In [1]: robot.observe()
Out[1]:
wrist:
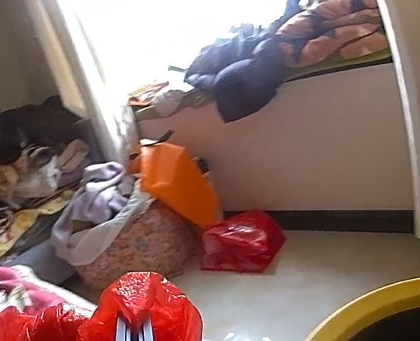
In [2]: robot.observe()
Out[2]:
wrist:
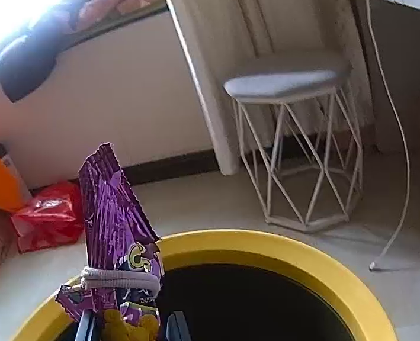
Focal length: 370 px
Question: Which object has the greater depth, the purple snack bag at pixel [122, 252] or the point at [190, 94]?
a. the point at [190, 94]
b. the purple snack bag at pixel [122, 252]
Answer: a

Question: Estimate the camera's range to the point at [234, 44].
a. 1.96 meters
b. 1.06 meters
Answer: b

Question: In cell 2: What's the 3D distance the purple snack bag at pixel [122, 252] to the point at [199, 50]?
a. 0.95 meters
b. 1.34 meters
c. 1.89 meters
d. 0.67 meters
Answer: a

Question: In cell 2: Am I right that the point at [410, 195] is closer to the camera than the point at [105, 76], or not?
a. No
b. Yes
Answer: b

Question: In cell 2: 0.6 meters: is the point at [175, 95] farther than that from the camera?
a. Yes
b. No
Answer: a

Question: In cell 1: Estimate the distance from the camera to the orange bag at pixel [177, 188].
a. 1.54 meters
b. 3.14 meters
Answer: a

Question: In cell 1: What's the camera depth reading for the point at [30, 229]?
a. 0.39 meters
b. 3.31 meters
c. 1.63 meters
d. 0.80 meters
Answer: c

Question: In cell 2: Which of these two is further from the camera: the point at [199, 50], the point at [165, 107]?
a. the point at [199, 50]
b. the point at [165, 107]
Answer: b

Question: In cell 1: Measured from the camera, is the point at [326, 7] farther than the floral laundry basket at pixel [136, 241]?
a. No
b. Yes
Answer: a

